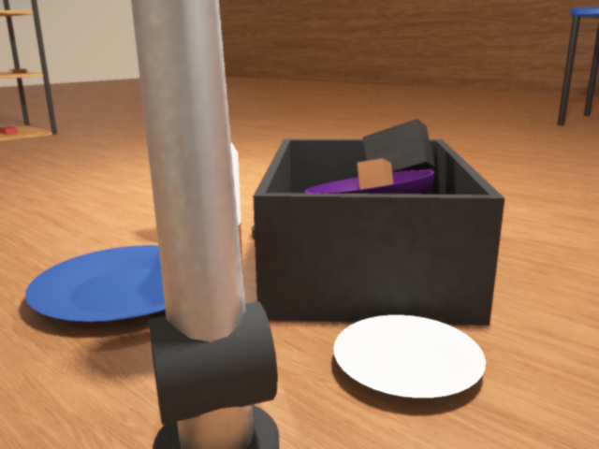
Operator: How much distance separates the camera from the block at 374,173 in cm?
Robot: ~84.7 cm
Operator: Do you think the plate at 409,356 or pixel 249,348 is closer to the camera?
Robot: pixel 249,348
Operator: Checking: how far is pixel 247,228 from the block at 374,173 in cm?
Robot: ~31.5 cm
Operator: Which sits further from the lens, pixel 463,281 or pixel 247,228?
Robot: pixel 247,228
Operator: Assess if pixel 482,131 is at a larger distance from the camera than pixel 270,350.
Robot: yes
